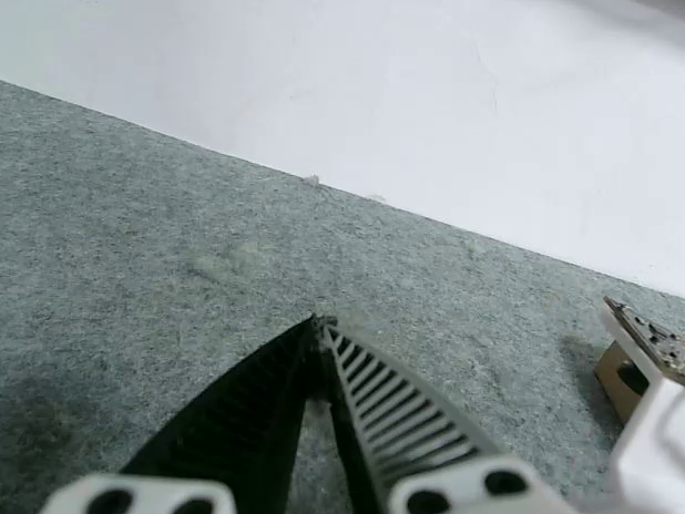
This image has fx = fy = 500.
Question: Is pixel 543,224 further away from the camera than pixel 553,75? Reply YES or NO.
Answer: YES

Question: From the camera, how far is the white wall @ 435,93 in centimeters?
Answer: 41.1

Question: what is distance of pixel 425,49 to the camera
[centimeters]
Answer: 39.3

